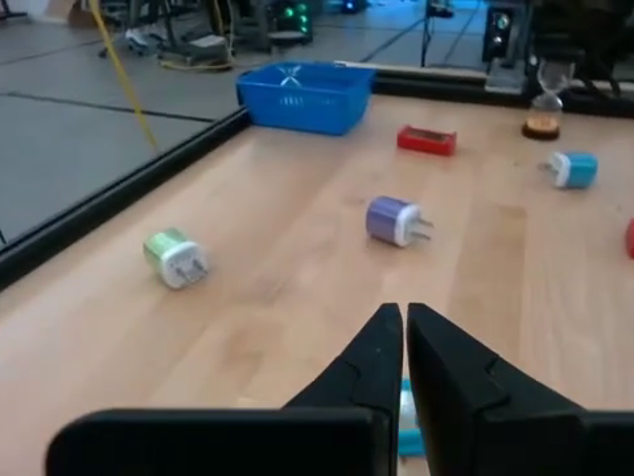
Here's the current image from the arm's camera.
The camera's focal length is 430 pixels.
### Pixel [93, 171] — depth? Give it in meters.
~2.381 m.

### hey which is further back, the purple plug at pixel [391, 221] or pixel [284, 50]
Pixel [284, 50].

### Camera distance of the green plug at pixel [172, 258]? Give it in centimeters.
~29.9 cm.

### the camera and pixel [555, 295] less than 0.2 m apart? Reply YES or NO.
NO.

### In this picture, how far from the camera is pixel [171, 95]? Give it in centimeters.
~336.8 cm.

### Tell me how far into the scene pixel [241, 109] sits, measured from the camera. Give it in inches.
~22.1 in.

